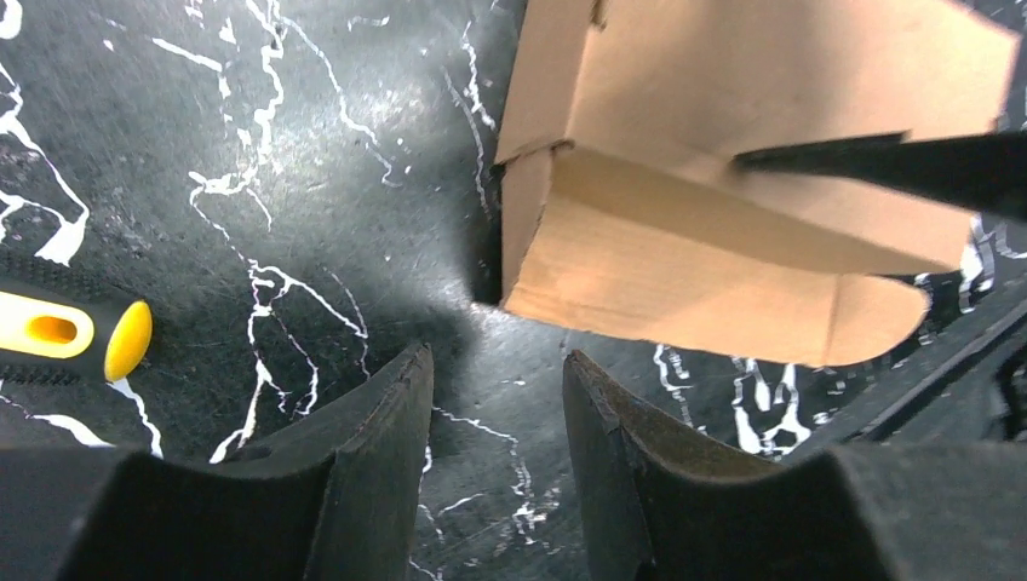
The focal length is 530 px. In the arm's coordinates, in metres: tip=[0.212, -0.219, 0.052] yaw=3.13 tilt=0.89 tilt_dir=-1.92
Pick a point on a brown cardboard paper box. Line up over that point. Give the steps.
Brown cardboard paper box: pixel (675, 251)
Going straight down, the gripper lands at: (457, 341)
Offset right in the picture: about 0.090 m
Offset up in the picture: about 0.033 m
Picture right, in the arm's axes = (cos(yaw), sin(yaw)) = (cos(3.13), sin(3.13)) = (-1.000, 0.012)
Picture up, in the arm's axes = (-sin(yaw), cos(yaw)) = (-0.012, -1.000)
Move = offset right * picture right + offset up * picture up = 0.090 * (-1.000, 0.012) + 0.033 * (-0.012, -1.000) = (-0.090, -0.032) m
Goal = tip + move = (0.212, -0.219) + (-0.090, -0.032) = (0.122, -0.251) m
Distance to move = sqrt((-0.090)^2 + (-0.032)^2) = 0.096 m
Lined up before moving (within 0.02 m)? 0.096 >= 0.02, so no
